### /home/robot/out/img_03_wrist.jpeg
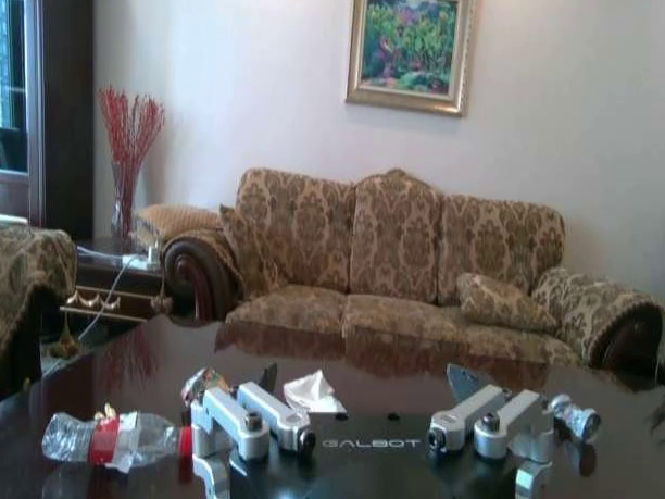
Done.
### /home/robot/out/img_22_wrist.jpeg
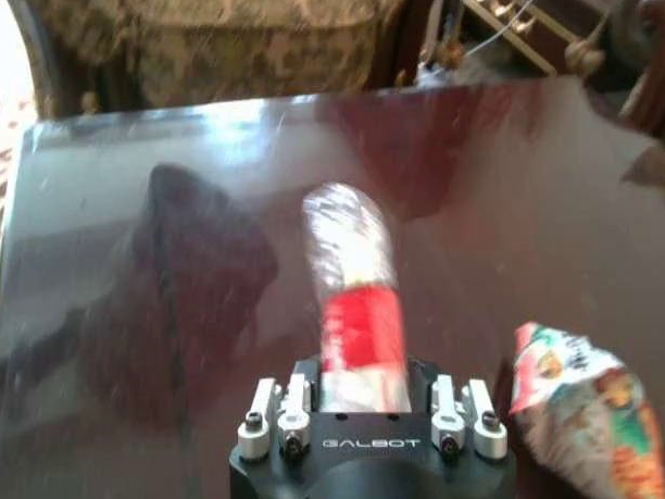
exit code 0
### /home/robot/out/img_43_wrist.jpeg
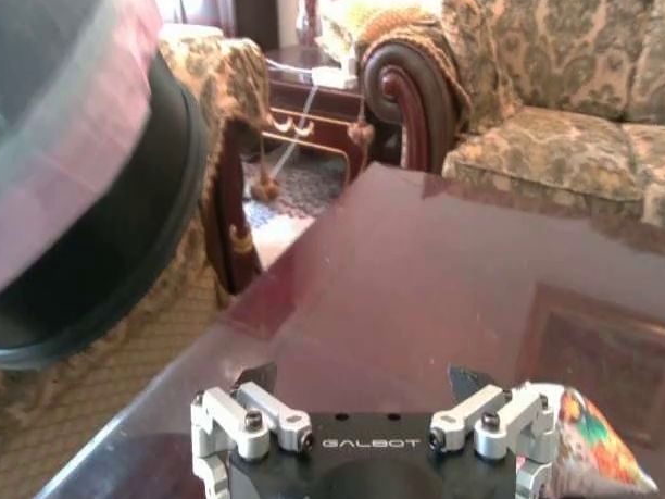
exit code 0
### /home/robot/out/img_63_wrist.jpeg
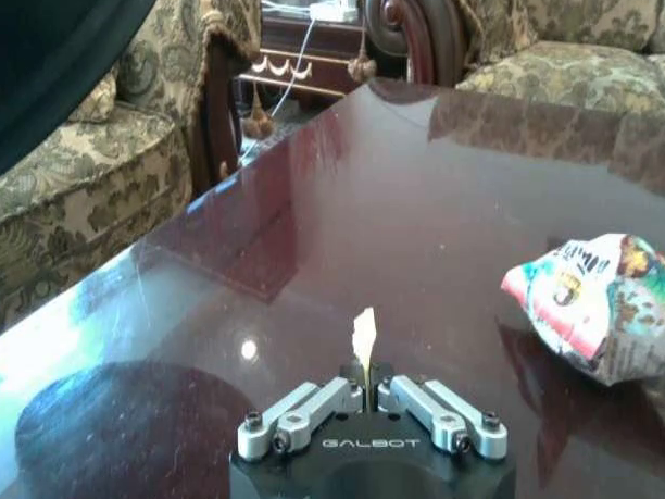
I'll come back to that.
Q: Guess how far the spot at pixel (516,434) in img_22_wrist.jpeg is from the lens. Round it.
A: 0.2 meters
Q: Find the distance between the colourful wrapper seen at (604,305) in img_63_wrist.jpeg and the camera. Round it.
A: 0.2 meters
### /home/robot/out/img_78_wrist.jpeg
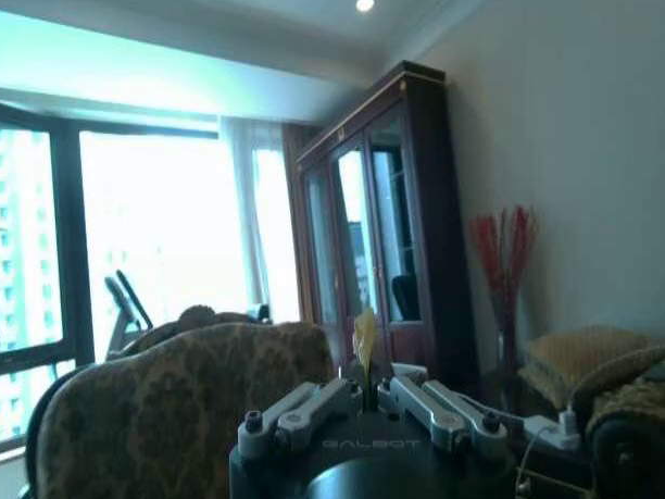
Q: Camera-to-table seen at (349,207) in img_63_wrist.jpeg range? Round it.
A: 0.4 meters
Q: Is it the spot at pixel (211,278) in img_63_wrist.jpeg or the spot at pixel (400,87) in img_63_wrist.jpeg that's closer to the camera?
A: The spot at pixel (211,278) in img_63_wrist.jpeg
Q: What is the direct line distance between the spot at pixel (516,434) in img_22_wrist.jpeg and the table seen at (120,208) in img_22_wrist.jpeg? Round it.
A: 0.3 meters
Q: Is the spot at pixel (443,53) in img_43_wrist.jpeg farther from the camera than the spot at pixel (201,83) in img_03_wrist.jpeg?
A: No
